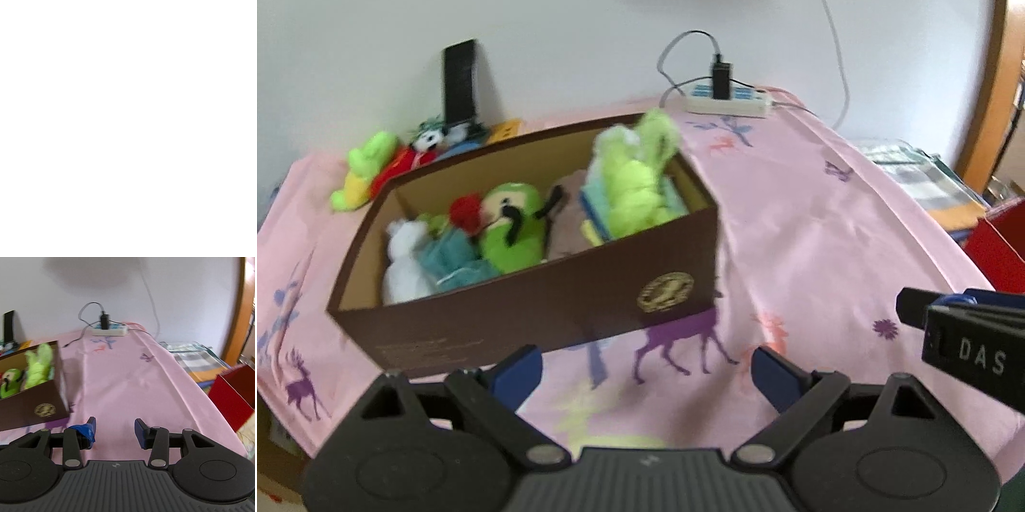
depth reading for the white power strip at pixel column 110, row 330 (inches): 25.3
depth reading for the brown cardboard box at pixel column 19, row 408 (inches): 9.2
depth reading for the spot at column 132, row 299 (inches): 27.5
depth reading for the lime-green plush at pixel column 38, row 367 (inches): 10.8
depth reading for the spot at column 193, row 417 (inches): 12.6
